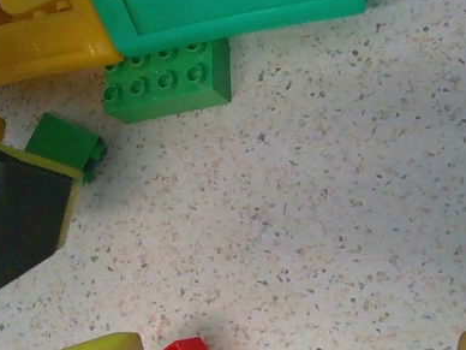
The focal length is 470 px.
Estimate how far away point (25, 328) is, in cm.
25.3
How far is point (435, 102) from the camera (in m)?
0.203
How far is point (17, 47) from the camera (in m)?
0.237
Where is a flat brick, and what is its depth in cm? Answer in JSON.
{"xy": [167, 77], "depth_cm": 22.8}
